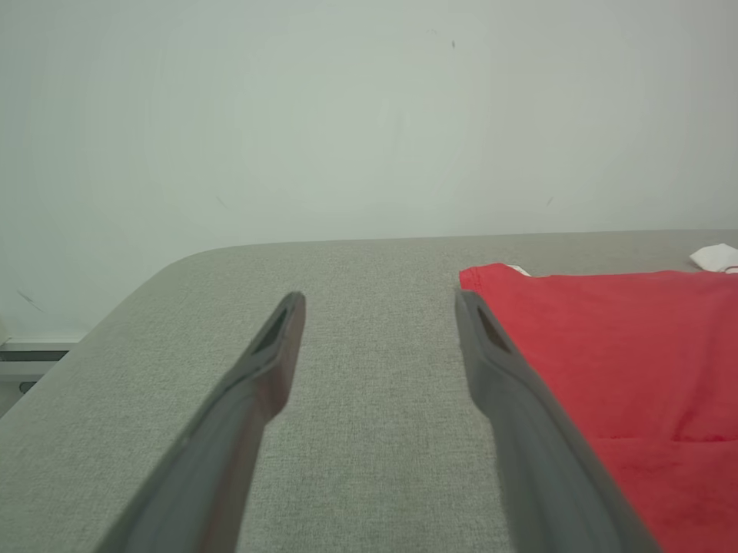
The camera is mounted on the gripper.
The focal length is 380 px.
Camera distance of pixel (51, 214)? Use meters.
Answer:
0.699 m
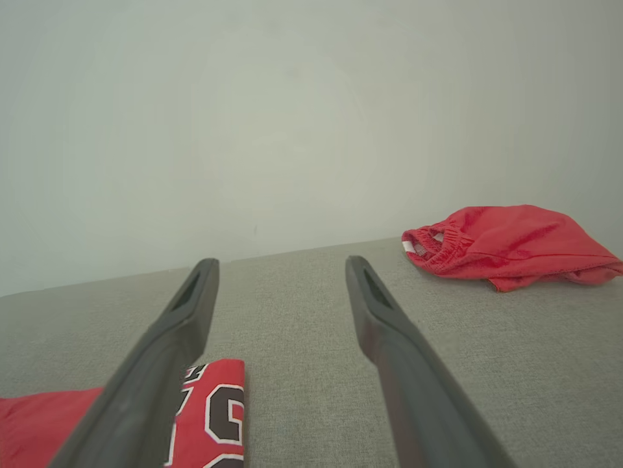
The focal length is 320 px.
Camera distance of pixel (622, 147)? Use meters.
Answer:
0.643 m
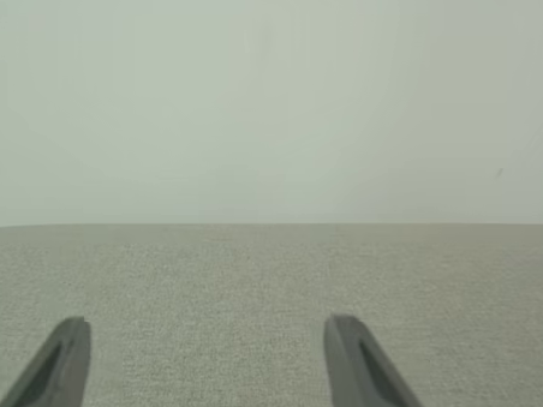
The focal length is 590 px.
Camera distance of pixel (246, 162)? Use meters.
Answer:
0.686 m
